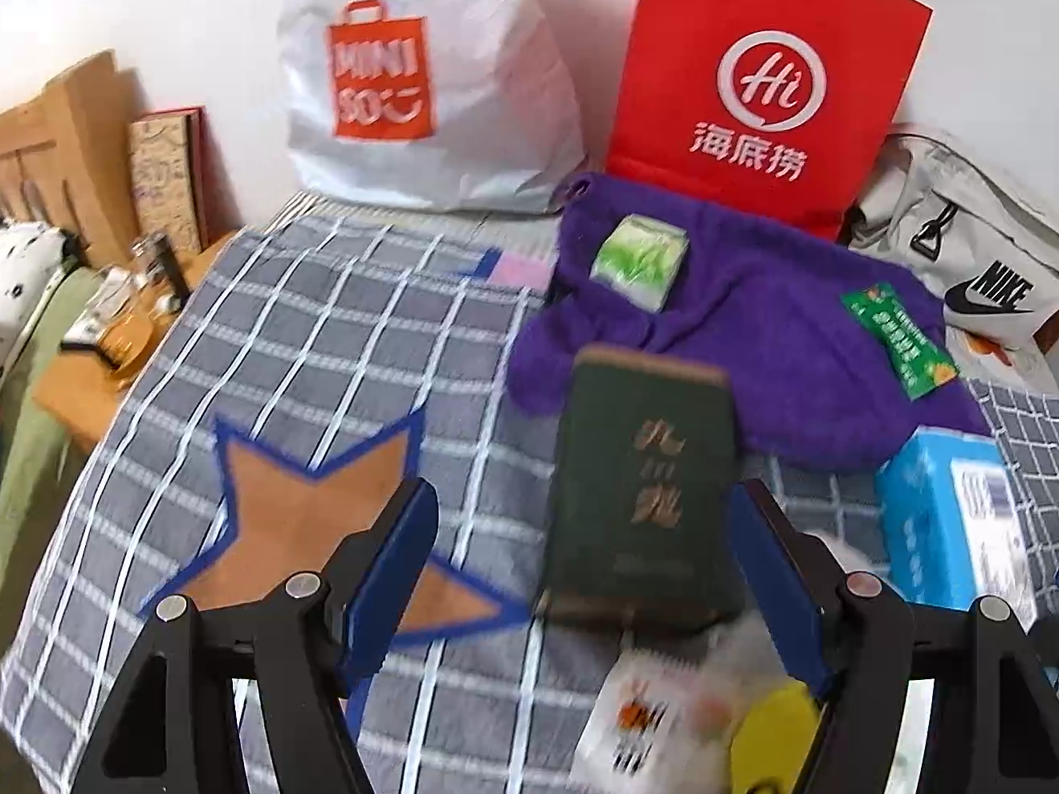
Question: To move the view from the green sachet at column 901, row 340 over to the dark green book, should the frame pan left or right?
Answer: Left.

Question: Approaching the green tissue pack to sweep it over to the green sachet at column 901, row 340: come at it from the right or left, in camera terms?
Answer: Left.

